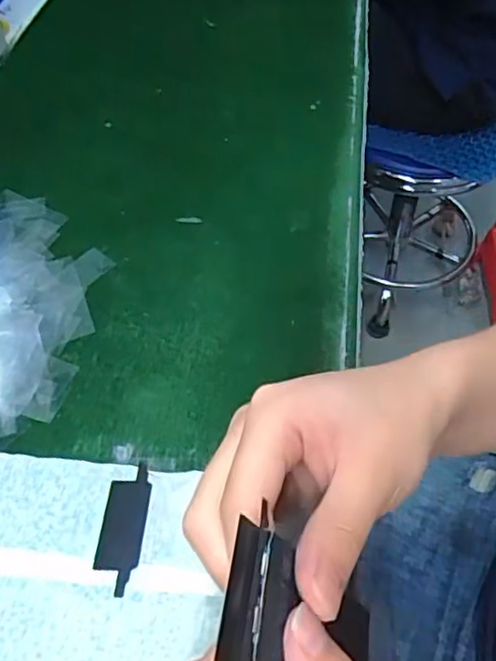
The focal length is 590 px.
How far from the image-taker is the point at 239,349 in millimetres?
323

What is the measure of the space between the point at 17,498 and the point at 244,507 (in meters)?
0.14

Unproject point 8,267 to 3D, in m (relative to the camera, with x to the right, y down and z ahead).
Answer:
(-0.140, -0.038, 0.359)

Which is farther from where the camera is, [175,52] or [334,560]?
[175,52]

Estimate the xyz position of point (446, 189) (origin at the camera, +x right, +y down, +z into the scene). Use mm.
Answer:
(315, -223, 908)

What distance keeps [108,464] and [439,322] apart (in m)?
1.03

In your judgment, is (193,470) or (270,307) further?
(270,307)

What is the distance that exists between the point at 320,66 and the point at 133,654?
0.42 metres

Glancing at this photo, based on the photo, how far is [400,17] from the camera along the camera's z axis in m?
0.76

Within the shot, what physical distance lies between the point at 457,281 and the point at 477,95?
424 millimetres

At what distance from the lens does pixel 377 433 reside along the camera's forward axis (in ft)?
0.70

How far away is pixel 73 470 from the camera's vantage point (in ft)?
0.95

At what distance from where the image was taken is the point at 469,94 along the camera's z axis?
0.83 m

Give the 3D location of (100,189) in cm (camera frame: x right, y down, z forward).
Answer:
(-9.5, -9.2, 38.9)

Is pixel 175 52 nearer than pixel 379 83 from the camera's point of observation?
Yes

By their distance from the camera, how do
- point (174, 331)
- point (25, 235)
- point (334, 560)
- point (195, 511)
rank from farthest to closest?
point (25, 235) → point (174, 331) → point (195, 511) → point (334, 560)

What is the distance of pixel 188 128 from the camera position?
1.371ft

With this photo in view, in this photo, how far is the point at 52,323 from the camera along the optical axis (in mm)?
336

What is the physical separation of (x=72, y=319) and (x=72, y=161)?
130mm

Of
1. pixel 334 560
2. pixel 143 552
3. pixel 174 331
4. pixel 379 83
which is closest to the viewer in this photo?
pixel 334 560

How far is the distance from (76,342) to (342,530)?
0.19m

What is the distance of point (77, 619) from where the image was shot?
0.25 meters

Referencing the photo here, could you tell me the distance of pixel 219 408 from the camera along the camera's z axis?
0.991 ft
